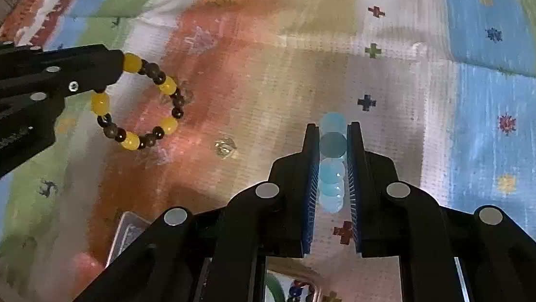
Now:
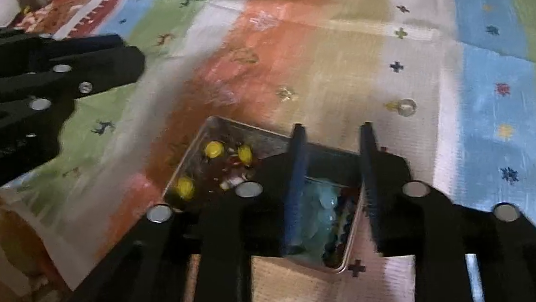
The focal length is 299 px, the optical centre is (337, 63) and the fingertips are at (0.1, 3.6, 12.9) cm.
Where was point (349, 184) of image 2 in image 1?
[302, 275]
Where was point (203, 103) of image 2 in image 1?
[133, 165]
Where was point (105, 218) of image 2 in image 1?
[64, 296]
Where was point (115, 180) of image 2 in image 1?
[66, 255]
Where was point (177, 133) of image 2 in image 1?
[110, 205]
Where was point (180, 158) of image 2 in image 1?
[113, 237]
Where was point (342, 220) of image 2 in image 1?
out of view
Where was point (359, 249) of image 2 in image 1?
out of view
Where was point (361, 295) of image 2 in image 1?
out of view
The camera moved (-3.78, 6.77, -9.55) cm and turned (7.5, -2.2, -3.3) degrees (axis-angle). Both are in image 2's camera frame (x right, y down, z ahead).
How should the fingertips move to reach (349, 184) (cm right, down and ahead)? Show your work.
Match in image 1: (302, 275)
Lens distortion: too large to triangulate
Depth by eye ~ 24.6 cm
Right of the camera ~ 1.1 cm
Down from the camera ~ 10.5 cm
Offset = (right, down, depth) - fingertips = (1.1, 10.5, 24.6) - (0.1, 3.6, 12.9) = (1.0, 6.9, 11.7) cm
Between the fingers? no
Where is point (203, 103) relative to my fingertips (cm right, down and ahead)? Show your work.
Match in image 1: (133, 165)
Lens distortion: too large to triangulate
Depth by eye ~ 30.9 cm
Right of the camera ~ -15.0 cm
Down from the camera ~ 4.5 cm
Offset = (right, down, depth) - fingertips = (-15.0, 4.5, 30.9) - (0.1, 3.6, 12.9) = (-15.1, 0.9, 18.0) cm
Between the fingers? no
